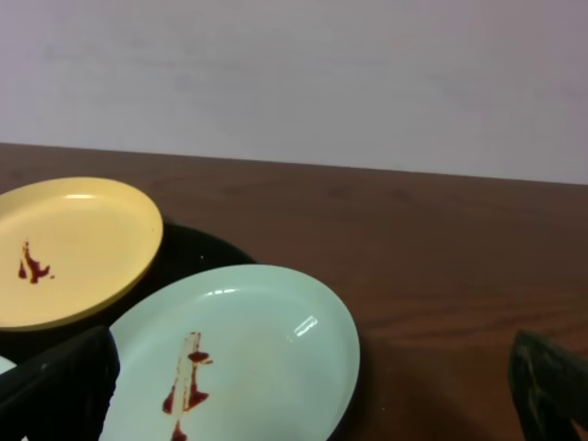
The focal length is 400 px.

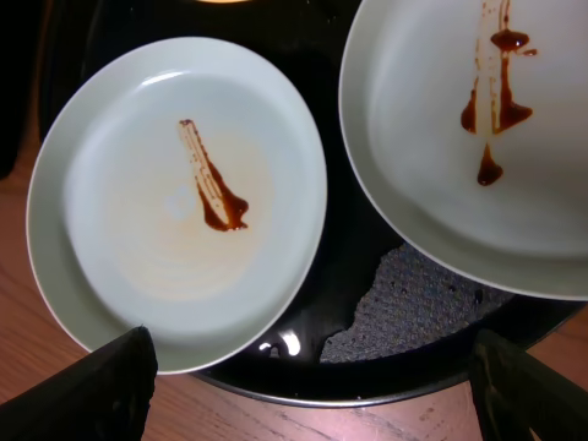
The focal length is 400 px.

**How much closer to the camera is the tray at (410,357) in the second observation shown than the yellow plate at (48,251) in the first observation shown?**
6.5 inches

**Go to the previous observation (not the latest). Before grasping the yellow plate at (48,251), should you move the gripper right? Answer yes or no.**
No

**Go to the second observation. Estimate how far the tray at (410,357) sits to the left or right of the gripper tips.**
2.0 inches right

